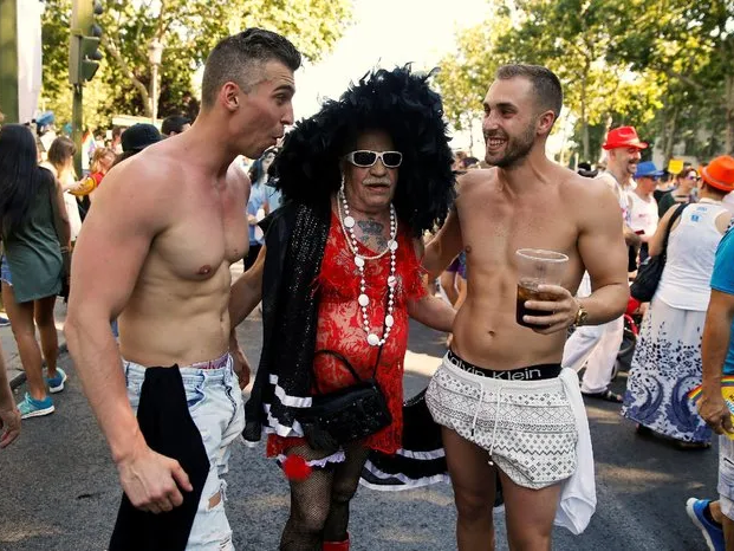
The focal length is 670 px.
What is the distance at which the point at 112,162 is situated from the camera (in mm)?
7061

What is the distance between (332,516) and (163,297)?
1249 millimetres

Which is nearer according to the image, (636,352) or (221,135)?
(221,135)

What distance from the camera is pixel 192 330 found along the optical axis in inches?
83.5

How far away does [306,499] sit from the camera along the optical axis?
256cm

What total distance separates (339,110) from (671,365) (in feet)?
11.9

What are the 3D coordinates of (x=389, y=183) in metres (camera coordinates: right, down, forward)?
(0.09, -0.35, 2.55)

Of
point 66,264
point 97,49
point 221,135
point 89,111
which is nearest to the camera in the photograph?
point 221,135

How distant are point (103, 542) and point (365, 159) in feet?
7.25

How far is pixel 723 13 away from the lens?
21.3m

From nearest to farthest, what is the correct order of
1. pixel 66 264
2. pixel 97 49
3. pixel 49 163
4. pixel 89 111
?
pixel 66 264
pixel 49 163
pixel 97 49
pixel 89 111

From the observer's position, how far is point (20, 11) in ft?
23.9

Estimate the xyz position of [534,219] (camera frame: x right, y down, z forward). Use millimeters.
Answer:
(637, -213, 2542)

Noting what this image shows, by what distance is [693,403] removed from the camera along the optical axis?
4.76 m

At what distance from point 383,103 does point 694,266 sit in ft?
10.9

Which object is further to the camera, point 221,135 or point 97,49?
point 97,49

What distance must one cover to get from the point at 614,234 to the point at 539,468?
897 millimetres

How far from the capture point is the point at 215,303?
2.20 metres

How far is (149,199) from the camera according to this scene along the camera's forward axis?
1.92 meters

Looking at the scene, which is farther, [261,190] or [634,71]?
[634,71]

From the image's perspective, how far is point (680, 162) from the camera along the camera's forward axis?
60.1ft

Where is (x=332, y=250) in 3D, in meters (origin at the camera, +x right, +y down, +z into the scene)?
(-0.13, -0.10, 2.54)

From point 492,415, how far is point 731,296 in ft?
3.83
